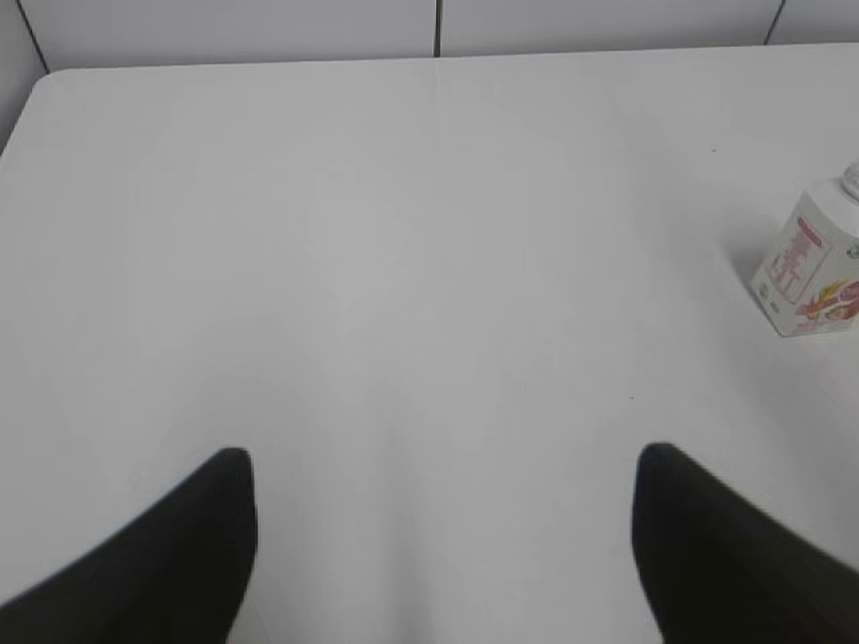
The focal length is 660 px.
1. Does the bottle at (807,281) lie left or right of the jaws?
Right for the bottle at (807,281).
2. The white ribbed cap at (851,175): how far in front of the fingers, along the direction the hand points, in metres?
Something like 0.307 metres.
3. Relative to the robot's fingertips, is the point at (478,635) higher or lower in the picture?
In the picture, the point at (478,635) appears lower than the robot's fingertips.
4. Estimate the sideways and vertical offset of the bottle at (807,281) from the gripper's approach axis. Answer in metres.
In the end effector's frame, pointing the fingers straight at the bottle at (807,281) calls for a shift of 0.236 metres right and 0.065 metres down.
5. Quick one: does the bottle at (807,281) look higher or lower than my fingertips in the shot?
In the shot, the bottle at (807,281) appears higher than the fingertips.
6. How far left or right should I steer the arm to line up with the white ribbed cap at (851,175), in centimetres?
For the white ribbed cap at (851,175): 25.1 centimetres right.
